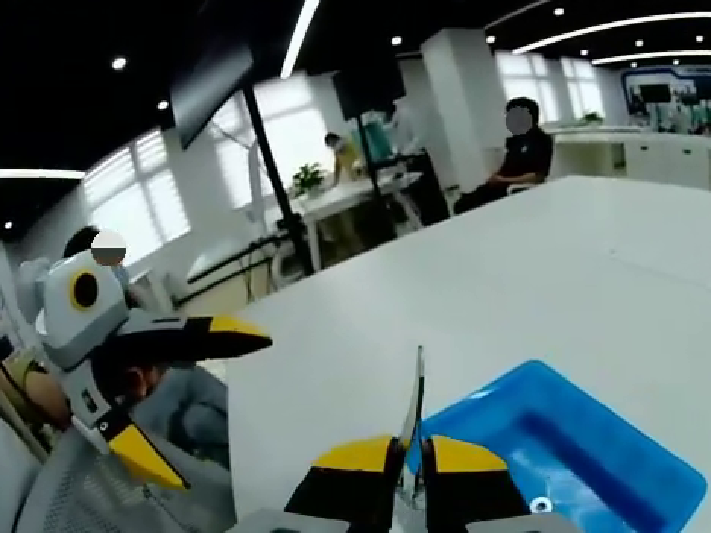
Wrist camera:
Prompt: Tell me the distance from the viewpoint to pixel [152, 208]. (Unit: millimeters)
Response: 3588

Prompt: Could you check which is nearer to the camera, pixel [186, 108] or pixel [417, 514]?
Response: pixel [417, 514]

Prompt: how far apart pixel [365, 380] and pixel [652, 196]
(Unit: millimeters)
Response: 815

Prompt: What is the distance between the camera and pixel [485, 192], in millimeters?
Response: 1956

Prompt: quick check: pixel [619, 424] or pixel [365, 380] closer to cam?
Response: pixel [619, 424]

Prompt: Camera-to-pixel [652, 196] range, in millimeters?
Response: 537

